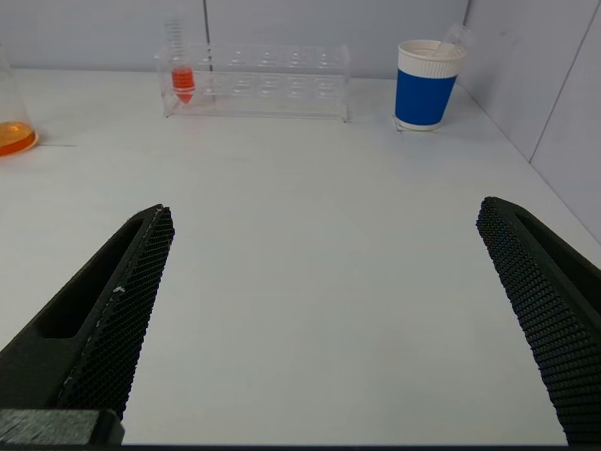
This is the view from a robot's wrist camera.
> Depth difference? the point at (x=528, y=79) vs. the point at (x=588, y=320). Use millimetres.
384 millimeters.
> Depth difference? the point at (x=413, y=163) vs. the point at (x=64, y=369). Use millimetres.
377 millimeters.
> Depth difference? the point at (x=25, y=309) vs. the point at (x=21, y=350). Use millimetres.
197 millimeters.
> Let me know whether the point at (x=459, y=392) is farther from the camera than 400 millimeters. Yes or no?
No.
